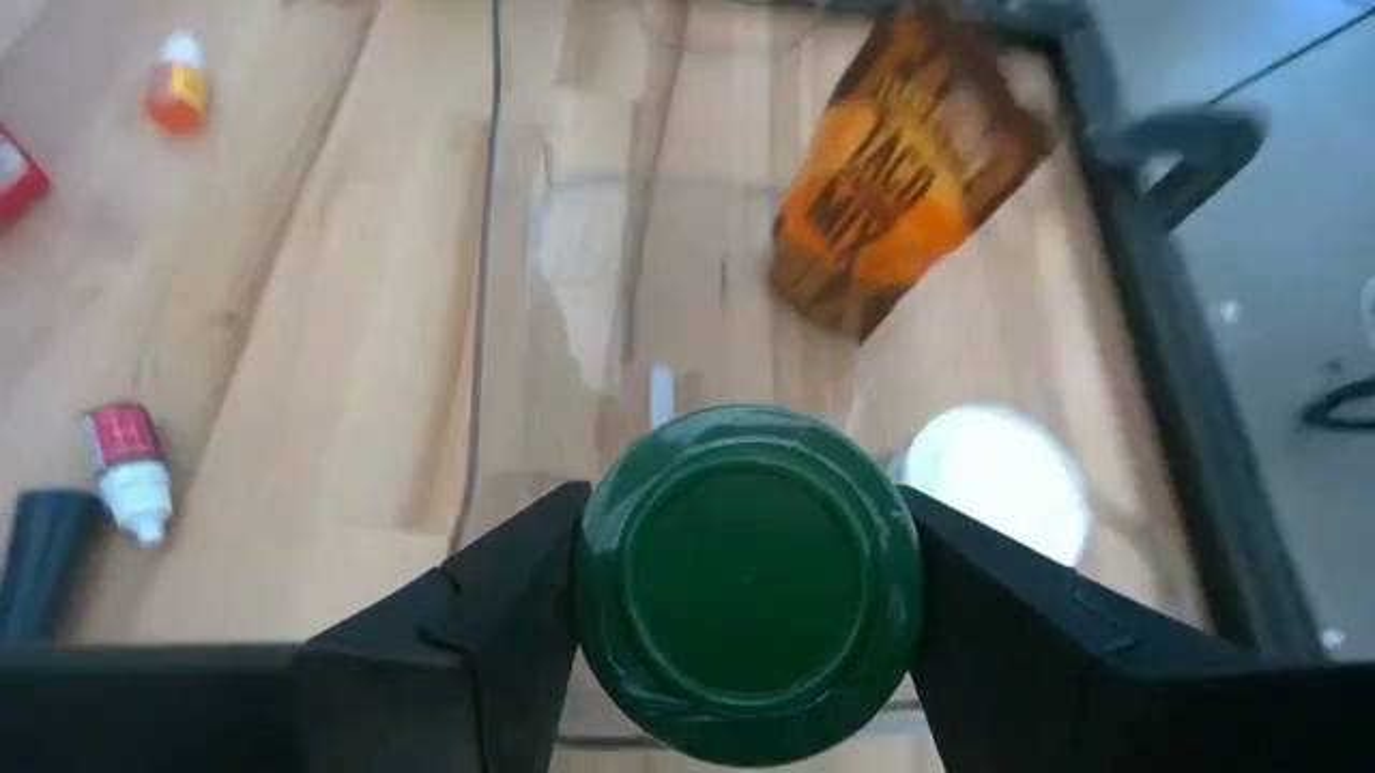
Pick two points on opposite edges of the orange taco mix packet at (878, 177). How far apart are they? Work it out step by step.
Real size ≈ 12.2 cm
Endpoints: (774, 287), (993, 56)
Size in pixels = √((993 - 774)² + (287 - 56)²) = 318 px
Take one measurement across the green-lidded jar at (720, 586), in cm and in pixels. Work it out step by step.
Real size ≈ 4.3 cm
Endpoints: (574, 586), (920, 586)
Size in pixels = 920 - 574 = 346 px
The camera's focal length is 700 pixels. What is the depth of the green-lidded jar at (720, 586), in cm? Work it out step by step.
Depth = focal length × real size / size in pixels = 700 × 4.3 / 346 = 8.7 cm
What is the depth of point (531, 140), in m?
0.324
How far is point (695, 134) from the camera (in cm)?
34.3
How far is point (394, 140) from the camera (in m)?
0.311
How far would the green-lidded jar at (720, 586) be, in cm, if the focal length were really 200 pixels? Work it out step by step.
Depth = focal length × real size / size in pixels = 200 × 4.3 / 346 = 2.5 cm
